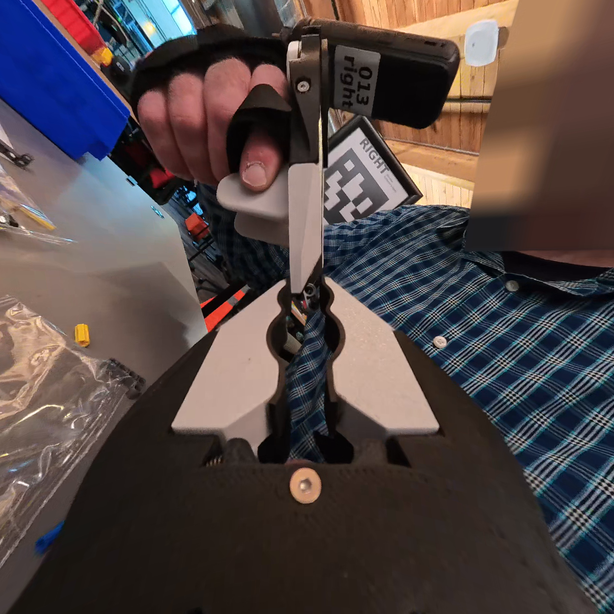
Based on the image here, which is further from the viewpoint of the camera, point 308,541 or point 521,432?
point 521,432

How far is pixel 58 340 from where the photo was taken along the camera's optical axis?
0.16 m

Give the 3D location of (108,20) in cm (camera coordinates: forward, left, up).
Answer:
(225.2, 173.5, 250.1)

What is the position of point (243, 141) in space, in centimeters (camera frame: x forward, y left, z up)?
(14.0, 3.4, 9.0)

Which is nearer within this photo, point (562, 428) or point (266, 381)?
point (266, 381)

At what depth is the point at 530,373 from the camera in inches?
7.63

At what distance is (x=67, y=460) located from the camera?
125 mm

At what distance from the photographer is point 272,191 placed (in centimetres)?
14.0

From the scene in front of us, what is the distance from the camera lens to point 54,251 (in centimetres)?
21.9

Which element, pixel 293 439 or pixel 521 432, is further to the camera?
pixel 293 439

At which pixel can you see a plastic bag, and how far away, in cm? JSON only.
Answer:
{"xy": [50, 398], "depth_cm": 13.7}

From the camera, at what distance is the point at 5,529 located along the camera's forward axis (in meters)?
0.10

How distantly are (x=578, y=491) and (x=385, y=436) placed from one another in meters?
0.18

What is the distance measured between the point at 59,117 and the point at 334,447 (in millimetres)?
539

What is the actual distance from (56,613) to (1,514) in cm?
10.6

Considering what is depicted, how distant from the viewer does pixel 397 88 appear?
171mm

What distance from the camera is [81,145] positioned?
37.8 cm

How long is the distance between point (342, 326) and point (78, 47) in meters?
1.84
